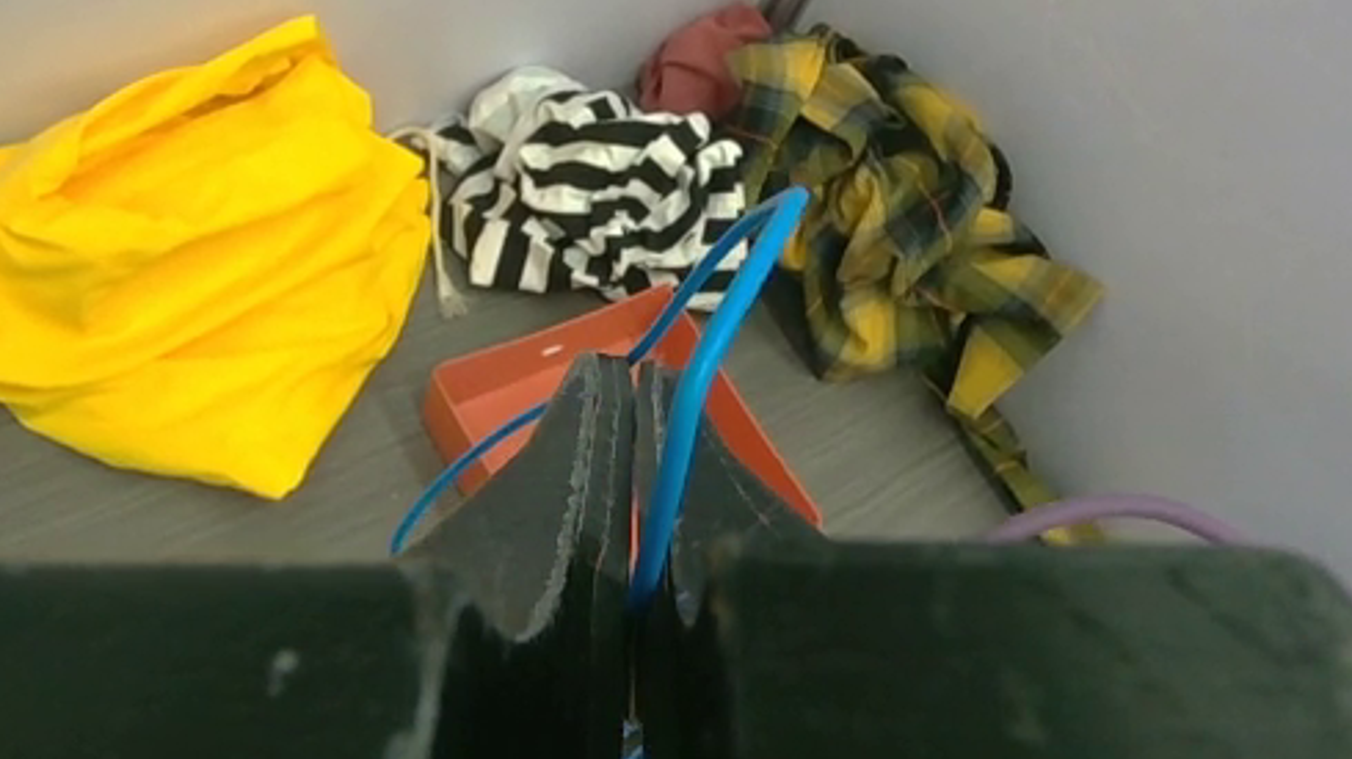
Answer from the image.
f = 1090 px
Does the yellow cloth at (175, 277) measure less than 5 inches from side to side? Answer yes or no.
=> No.
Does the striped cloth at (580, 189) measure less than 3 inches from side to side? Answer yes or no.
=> No.
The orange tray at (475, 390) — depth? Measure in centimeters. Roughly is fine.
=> 71
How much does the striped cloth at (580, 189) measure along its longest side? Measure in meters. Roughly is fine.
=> 0.22
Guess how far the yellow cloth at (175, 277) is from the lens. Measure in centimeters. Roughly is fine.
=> 62
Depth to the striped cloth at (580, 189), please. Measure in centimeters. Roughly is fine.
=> 76
